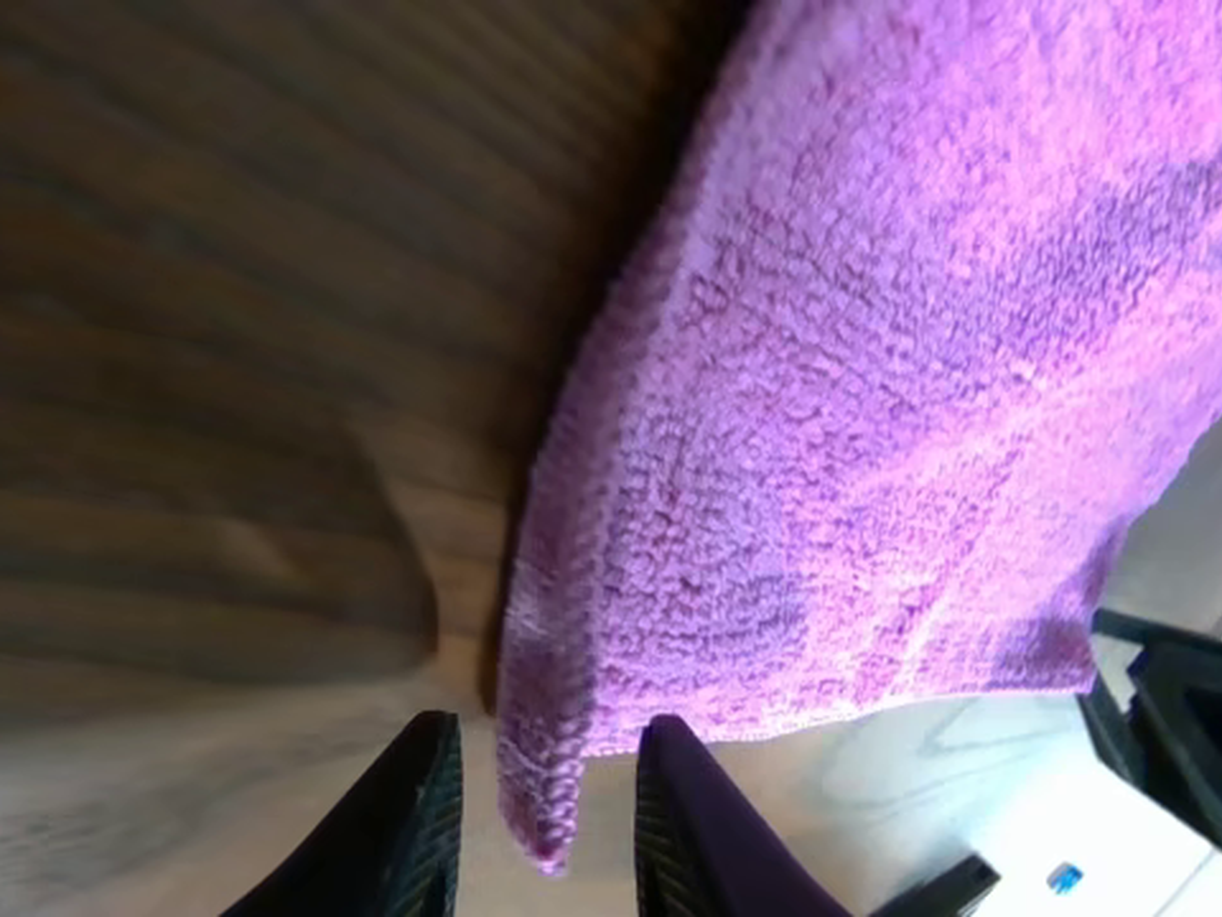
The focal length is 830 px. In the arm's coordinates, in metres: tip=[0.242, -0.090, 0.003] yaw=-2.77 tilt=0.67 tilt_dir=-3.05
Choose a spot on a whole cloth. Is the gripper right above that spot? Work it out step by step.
Whole cloth: pixel (991, 243)
Where the gripper would land: (480, 689)
Error right in the picture ~ 0.097 m
Error up in the picture ~ 0.035 m
Picture right, in the arm's axes = (cos(yaw), sin(yaw)) = (cos(-2.77), sin(-2.77)) = (-0.932, -0.363)
Picture up, in the arm's axes = (-sin(yaw), cos(yaw)) = (0.363, -0.932)
Move = error right * picture right + error up * picture up = 0.097 * (-0.932, -0.363) + 0.035 * (0.363, -0.932) = (-0.078, -0.068) m
Goal = tip + move = (0.242, -0.090) + (-0.078, -0.068) = (0.164, -0.158) m
Distance to move = sqrt((-0.078)**2 + (-0.068)**2) = 0.103 m
Lined up (within 0.02 m)? 0.103 >= 0.02, so no
